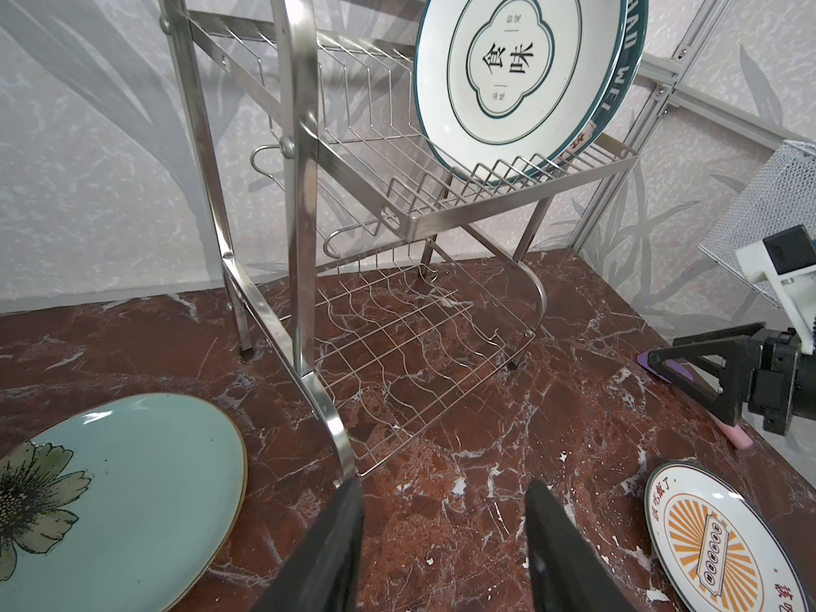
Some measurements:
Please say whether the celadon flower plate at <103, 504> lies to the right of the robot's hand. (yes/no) No.
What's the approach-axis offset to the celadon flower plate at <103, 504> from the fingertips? Still 13.9 centimeters.
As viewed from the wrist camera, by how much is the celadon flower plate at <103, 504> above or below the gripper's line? Moving 19.5 centimeters down aligns it.
